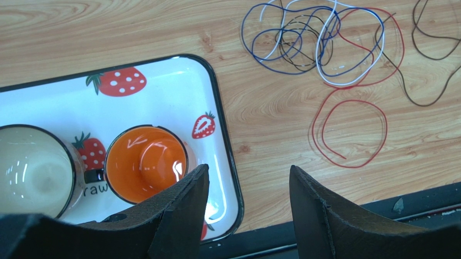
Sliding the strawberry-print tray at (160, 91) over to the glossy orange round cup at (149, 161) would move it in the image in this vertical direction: down.
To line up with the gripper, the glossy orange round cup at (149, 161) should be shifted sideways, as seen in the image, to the right.
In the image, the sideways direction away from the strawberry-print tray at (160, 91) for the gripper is right.
